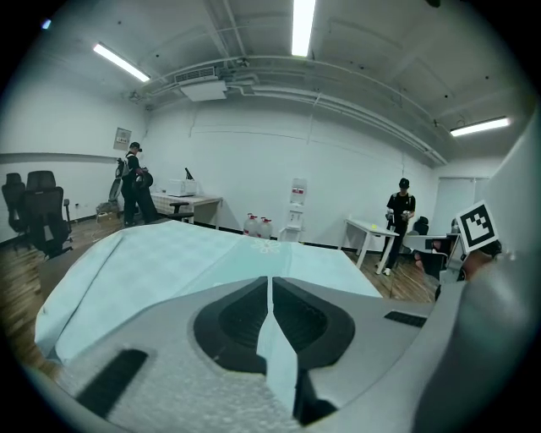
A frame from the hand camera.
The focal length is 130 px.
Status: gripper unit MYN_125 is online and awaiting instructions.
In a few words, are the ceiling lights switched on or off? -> Switched on
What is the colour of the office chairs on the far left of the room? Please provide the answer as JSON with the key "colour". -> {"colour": "black"}
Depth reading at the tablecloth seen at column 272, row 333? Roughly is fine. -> 21 cm or so.
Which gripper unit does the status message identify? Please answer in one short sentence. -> The status message identifies gripper unit MYN_125.
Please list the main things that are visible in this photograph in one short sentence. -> The photograph shows a gripper, a large cloth, two people, desks, office chairs, ceiling lights and a black-and-white square marker.
